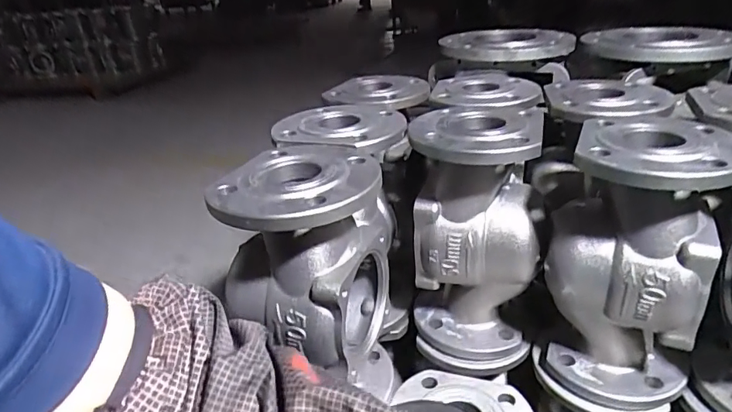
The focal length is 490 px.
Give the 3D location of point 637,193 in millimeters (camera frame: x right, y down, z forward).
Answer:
(258, -11, 461)

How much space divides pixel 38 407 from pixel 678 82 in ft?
2.555

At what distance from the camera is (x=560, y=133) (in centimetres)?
61.2

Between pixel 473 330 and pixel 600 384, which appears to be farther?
pixel 473 330

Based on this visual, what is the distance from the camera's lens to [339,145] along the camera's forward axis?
1.654 ft

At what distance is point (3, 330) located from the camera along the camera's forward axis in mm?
183

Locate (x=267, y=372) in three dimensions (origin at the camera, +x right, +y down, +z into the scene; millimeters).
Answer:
(-50, 85, 248)

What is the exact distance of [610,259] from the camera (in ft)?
1.550

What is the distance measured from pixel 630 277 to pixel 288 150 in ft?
1.177

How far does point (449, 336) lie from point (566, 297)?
16.1 centimetres

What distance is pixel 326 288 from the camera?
0.426m

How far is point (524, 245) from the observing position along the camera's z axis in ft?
1.735

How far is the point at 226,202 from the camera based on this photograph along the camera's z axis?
403mm

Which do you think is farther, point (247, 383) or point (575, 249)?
point (575, 249)

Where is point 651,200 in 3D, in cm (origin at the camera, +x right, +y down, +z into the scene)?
(26.6, -0.5, 45.2)

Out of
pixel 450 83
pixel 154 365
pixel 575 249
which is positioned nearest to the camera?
pixel 154 365

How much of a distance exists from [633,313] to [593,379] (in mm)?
108

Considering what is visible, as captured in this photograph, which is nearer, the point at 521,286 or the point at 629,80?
the point at 521,286

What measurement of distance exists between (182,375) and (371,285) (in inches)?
12.58

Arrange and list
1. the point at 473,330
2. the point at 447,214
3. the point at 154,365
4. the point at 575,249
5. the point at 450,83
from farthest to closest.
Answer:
1. the point at 450,83
2. the point at 473,330
3. the point at 447,214
4. the point at 575,249
5. the point at 154,365

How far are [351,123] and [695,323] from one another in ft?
1.317

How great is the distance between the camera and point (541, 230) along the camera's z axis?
53.4 centimetres

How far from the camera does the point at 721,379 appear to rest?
526mm
